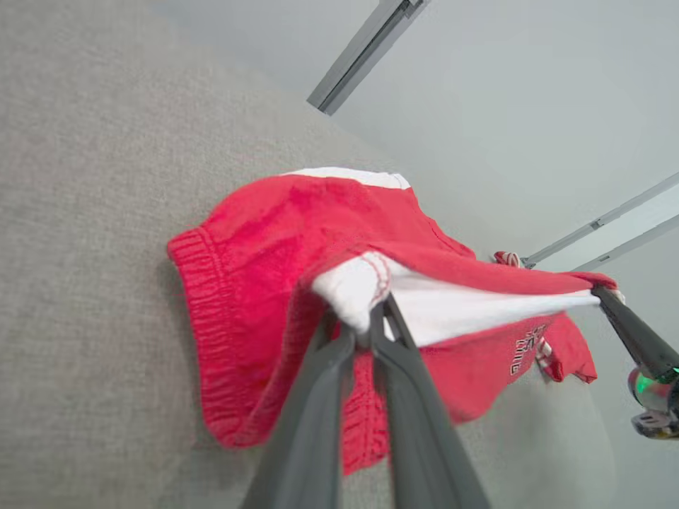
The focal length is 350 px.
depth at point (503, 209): 105.9 centimetres
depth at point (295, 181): 24.4 centimetres
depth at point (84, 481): 11.6 centimetres
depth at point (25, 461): 10.9 centimetres
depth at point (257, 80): 34.4 centimetres
